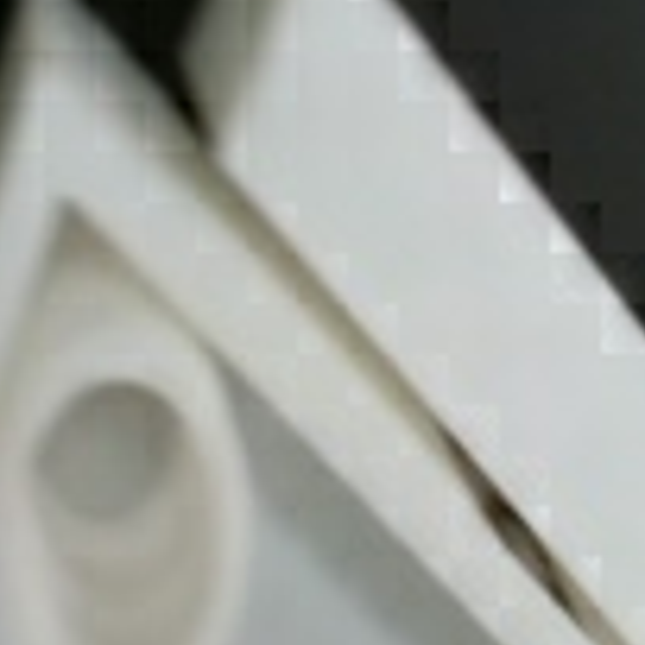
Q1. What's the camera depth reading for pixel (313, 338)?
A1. 12.9 centimetres

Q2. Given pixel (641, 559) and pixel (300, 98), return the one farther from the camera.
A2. Pixel (641, 559)

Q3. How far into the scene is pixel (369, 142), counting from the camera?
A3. 12.7 centimetres

